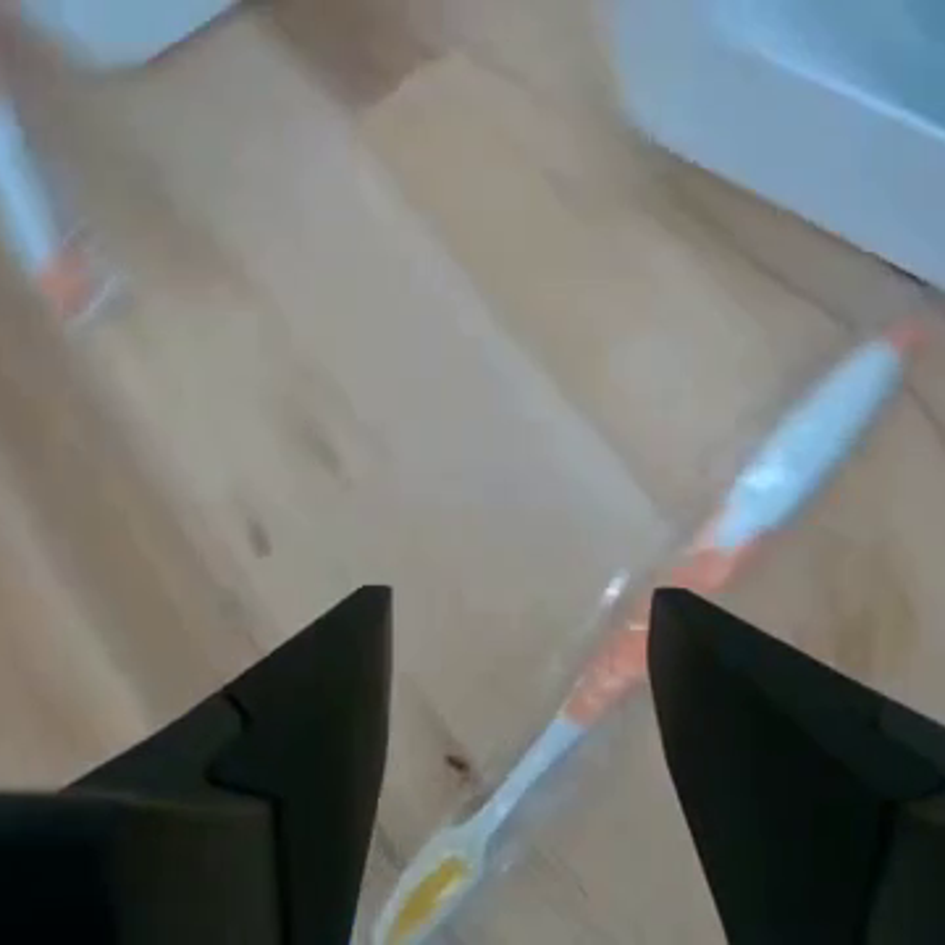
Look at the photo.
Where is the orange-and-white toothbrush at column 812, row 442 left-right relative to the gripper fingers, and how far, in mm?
73 mm to the right
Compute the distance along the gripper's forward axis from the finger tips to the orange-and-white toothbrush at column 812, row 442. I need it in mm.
86 mm
